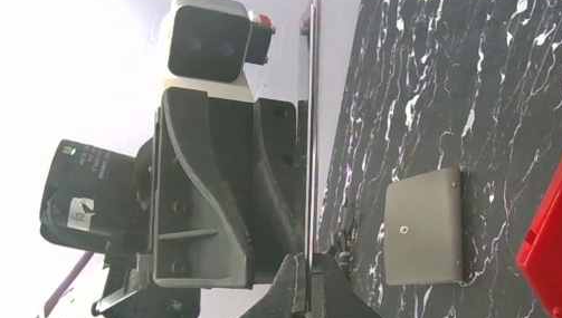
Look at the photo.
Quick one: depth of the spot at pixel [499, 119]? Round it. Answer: 40 centimeters
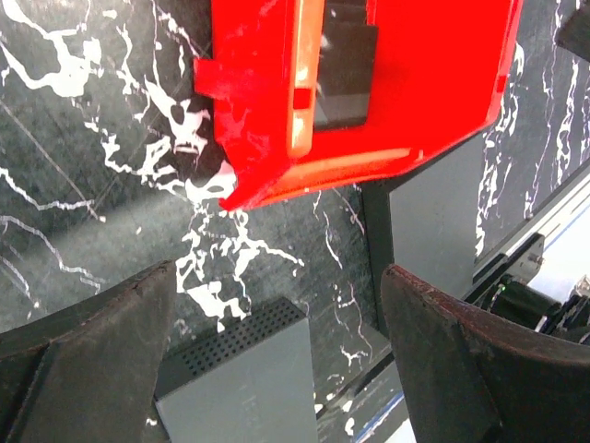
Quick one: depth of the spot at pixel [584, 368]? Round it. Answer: 5 centimeters
